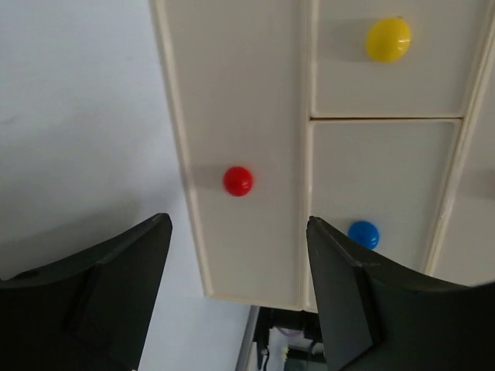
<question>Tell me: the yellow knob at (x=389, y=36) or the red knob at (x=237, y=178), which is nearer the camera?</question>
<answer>The yellow knob</answer>
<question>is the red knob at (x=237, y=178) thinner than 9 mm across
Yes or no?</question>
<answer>No</answer>
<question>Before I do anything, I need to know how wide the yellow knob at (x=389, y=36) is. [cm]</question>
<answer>Approx. 2.0 cm</answer>
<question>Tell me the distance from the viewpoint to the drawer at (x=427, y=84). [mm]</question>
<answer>Approx. 151 mm</answer>
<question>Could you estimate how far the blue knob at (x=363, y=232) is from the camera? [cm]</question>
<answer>Approx. 19.2 cm</answer>
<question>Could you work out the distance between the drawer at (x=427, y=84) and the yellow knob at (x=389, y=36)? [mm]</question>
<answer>Approx. 33 mm</answer>
